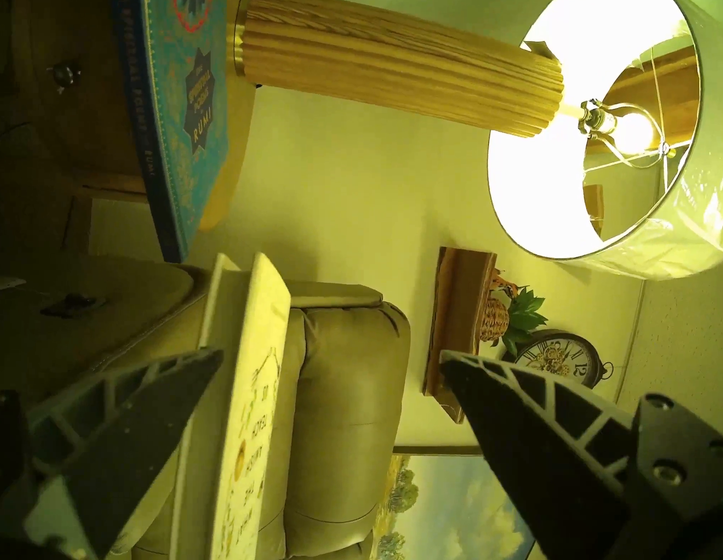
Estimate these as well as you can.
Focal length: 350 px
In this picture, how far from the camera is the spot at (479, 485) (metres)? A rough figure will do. It's 1.53 meters away.
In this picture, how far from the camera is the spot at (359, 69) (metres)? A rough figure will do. It's 0.39 meters away.
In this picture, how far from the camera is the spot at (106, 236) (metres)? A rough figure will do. It's 1.09 meters away.
